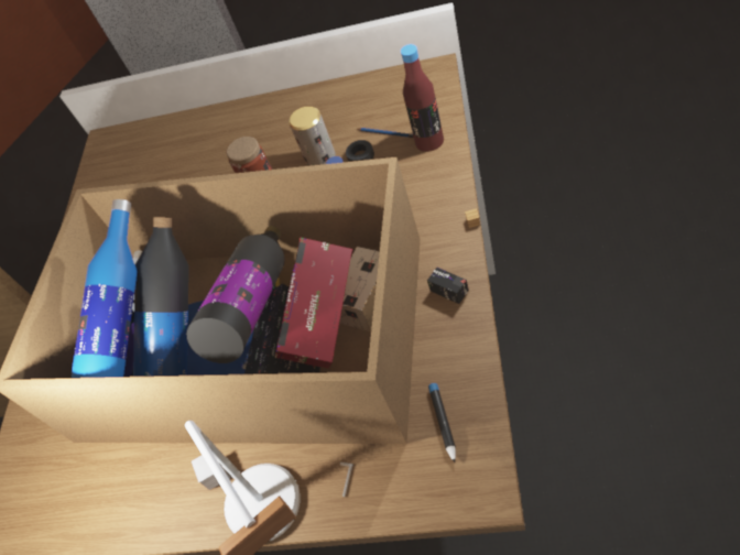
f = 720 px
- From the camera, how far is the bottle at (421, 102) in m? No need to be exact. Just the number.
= 1.4
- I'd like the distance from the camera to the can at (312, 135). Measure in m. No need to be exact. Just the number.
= 1.4
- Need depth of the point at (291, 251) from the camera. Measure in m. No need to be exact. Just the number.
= 1.4
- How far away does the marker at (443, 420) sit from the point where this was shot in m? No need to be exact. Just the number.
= 1.1
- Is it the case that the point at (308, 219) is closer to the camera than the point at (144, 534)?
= no
